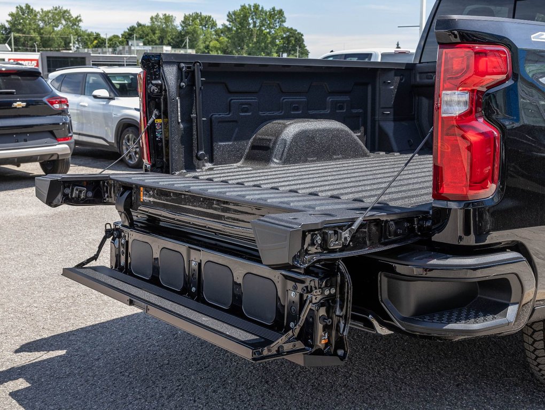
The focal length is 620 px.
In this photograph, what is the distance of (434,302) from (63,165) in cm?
871

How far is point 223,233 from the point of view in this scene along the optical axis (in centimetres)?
308

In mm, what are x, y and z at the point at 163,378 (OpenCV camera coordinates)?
(-610, 968, 3465)

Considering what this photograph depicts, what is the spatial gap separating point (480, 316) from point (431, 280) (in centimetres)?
28

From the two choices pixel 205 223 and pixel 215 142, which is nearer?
pixel 205 223

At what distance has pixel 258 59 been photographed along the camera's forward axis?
3742 mm

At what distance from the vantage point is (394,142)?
4.57m

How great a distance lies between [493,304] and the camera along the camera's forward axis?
8.28ft

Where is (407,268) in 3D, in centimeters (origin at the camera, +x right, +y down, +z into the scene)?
(53, 25, 243)

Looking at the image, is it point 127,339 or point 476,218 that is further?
point 127,339

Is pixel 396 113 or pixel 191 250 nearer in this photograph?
pixel 191 250

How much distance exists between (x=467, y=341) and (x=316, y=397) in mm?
1183

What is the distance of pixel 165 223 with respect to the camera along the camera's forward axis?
3566mm

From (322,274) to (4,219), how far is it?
613cm

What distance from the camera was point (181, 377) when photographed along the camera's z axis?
348 cm

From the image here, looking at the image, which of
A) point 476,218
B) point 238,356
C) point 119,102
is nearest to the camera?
point 476,218

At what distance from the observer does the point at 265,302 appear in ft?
9.16

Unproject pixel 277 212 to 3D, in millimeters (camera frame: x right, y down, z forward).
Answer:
(20, 31, 2682)

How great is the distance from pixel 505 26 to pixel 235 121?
1.89 meters

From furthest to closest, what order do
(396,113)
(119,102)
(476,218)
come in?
(119,102) > (396,113) > (476,218)

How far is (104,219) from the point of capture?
297 inches

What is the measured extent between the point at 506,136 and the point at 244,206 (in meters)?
1.15

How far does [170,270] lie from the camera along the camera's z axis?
132 inches
